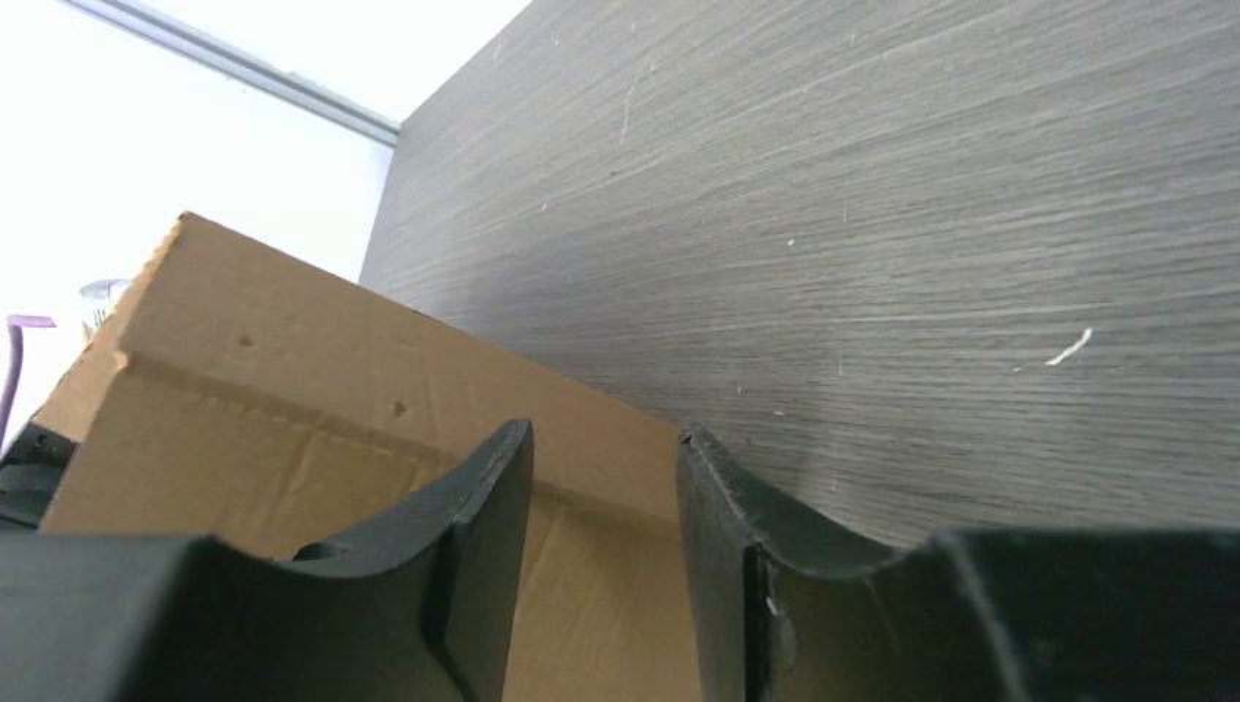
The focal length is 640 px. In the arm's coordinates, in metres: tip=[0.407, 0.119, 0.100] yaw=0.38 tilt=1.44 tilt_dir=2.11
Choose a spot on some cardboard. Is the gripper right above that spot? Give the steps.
Cardboard: at (265, 398)
Where the gripper would land: (817, 499)
Offset right in the image: about -0.028 m
Offset up in the image: about 0.000 m
Image right, in the arm's axes = (cos(yaw), sin(yaw)) = (cos(0.38), sin(0.38)) = (0.929, 0.371)
Image up, in the arm's axes = (-sin(yaw), cos(yaw)) = (-0.371, 0.929)
Move = offset right * image right + offset up * image up = -0.028 * (0.929, 0.371) + 0.000 * (-0.371, 0.929) = (-0.026, -0.010) m
New position = tip + move = (0.407, 0.119) + (-0.026, -0.010) = (0.381, 0.109) m
Distance to move = sqrt((-0.026)^2 + (-0.010)^2) = 0.028 m
Lined up (within 0.02 m)? 0.028 >= 0.02, so no
